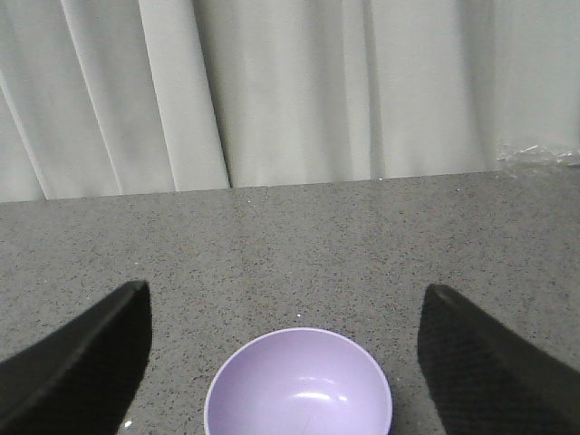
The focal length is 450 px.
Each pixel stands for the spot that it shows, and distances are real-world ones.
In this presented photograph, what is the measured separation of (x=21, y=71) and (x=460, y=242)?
26.61 inches

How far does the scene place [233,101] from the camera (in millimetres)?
716

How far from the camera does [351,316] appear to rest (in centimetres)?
47.4

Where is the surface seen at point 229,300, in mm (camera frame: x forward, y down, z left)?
(516, 109, 68)

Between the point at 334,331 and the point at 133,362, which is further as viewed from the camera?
the point at 334,331

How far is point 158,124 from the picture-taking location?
0.73m

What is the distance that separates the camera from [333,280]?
527 millimetres

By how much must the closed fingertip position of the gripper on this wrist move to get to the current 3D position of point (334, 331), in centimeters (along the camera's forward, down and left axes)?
(33.8, 9.8, -4.6)

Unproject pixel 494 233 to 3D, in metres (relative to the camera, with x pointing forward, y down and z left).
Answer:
(0.578, 0.036, -0.260)

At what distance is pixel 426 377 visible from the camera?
117mm

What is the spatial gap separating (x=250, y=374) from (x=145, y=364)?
27.7 centimetres

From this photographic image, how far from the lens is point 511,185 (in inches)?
26.68

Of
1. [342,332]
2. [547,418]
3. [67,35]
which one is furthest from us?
[67,35]

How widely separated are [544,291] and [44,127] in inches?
29.06

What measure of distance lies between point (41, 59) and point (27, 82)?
0.140ft

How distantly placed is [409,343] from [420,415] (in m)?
0.08

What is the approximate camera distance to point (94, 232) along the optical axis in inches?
26.86

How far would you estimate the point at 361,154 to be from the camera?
2.410 feet

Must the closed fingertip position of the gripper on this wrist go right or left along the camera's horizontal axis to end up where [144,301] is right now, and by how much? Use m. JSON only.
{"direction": "left", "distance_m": 0.035}

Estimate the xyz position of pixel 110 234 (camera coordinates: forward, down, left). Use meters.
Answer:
(0.672, 0.043, 0.266)

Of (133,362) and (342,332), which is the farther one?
(342,332)

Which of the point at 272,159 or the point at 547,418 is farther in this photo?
the point at 272,159

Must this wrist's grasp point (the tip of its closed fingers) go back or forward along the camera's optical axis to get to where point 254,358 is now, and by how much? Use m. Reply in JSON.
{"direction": "forward", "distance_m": 0.253}

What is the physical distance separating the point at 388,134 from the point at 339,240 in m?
0.22

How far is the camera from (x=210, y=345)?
0.46 meters

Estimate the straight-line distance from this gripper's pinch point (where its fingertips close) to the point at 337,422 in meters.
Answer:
0.27

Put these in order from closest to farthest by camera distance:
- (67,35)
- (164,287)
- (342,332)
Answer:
(342,332) → (164,287) → (67,35)
